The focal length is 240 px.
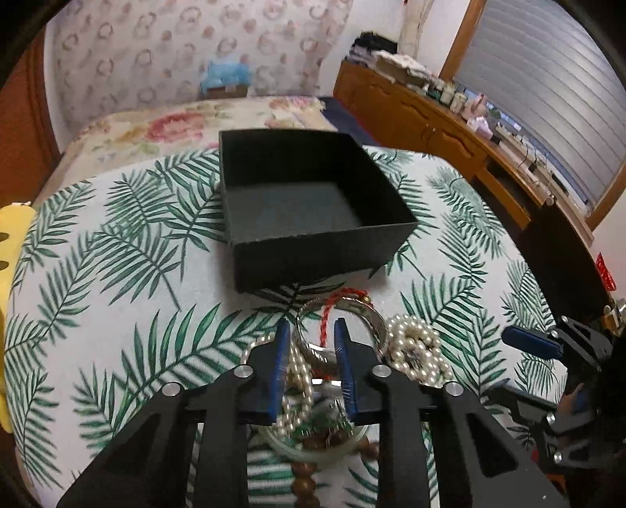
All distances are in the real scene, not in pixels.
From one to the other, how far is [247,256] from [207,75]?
1.97 m

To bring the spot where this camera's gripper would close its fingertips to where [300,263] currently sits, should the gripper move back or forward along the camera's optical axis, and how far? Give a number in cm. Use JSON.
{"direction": "forward", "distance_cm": 2.1}

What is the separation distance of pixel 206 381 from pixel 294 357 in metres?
0.06

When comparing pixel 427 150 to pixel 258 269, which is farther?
pixel 427 150

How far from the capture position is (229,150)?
186 mm

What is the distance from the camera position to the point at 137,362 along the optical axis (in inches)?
4.56

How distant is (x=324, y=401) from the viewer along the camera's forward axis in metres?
0.13

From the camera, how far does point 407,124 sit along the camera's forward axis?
1.28 m

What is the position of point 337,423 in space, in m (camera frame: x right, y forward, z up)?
(0.015, 0.119, -0.093)

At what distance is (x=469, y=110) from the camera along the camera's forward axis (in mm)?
1044

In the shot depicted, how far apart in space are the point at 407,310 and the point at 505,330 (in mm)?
84

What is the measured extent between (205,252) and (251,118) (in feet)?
3.23

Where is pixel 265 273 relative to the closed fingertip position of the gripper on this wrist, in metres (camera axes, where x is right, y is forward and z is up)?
(-0.029, 0.019, 0.030)

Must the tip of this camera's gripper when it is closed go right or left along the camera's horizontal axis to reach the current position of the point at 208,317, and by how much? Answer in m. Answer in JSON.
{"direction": "left", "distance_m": 0.068}

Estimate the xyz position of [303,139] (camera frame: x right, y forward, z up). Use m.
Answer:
(-0.008, 0.205, 0.120)

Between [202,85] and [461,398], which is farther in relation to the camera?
[202,85]

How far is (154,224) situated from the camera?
0.17 meters

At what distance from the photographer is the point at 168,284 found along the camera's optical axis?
0.15 meters

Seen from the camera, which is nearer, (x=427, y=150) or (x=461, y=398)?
(x=461, y=398)

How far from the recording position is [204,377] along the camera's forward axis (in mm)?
125

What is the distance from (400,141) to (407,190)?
1420 millimetres

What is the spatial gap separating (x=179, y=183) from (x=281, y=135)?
0.11 m

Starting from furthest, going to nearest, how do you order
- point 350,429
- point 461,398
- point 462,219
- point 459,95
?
point 459,95, point 462,219, point 350,429, point 461,398

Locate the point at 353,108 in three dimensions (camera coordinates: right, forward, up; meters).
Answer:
(0.340, 1.678, 1.313)

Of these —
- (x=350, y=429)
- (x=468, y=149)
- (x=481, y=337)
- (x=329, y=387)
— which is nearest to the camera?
(x=350, y=429)

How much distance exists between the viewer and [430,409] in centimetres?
6.3

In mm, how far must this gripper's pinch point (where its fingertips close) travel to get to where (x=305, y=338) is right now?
27
